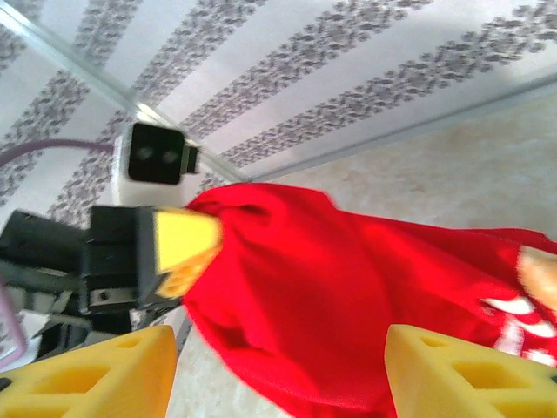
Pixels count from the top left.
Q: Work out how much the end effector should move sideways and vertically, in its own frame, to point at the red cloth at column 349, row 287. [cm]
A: 3.8 to the right; 4.4 down
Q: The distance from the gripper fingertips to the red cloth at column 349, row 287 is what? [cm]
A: 9.8
